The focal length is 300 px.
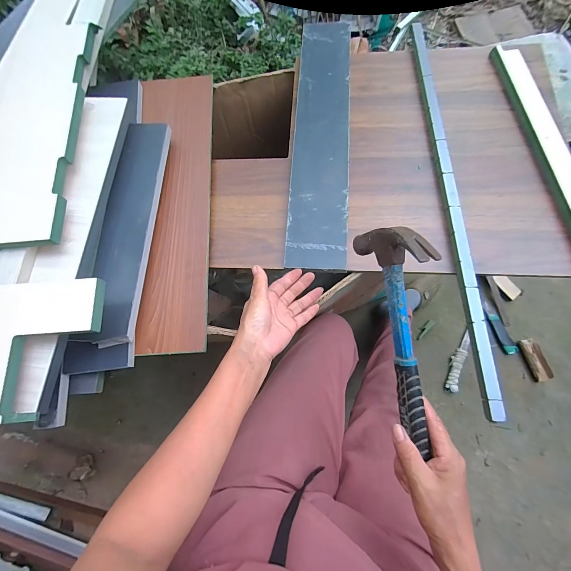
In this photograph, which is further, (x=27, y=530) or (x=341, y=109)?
(x=27, y=530)

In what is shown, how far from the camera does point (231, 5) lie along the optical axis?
4.116 ft

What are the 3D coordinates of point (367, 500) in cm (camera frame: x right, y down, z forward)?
(11.5, 30.0, 41.7)

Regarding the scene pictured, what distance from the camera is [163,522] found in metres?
0.268

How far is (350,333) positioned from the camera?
21.99 inches

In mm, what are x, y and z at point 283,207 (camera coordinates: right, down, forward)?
(-3, -131, 503)

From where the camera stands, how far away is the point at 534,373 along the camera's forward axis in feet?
2.968

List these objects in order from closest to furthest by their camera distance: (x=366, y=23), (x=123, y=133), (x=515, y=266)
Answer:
(x=515, y=266), (x=123, y=133), (x=366, y=23)

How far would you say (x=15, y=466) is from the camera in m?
0.892

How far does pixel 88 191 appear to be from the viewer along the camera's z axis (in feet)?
1.527

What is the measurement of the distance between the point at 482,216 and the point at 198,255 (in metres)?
0.444

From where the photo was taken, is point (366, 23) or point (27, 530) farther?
point (366, 23)

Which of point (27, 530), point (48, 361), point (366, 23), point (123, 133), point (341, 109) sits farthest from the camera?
point (366, 23)

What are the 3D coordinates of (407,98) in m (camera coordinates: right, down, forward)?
(0.224, -0.344, 0.551)

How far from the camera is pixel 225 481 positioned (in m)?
0.379

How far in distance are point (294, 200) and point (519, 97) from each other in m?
0.427

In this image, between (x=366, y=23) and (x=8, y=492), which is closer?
(x=8, y=492)

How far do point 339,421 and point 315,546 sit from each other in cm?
18.4

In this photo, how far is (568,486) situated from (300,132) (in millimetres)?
1161

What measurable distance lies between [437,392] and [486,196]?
0.678 metres

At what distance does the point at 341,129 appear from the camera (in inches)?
20.61

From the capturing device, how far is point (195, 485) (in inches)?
11.54

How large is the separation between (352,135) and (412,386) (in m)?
0.430
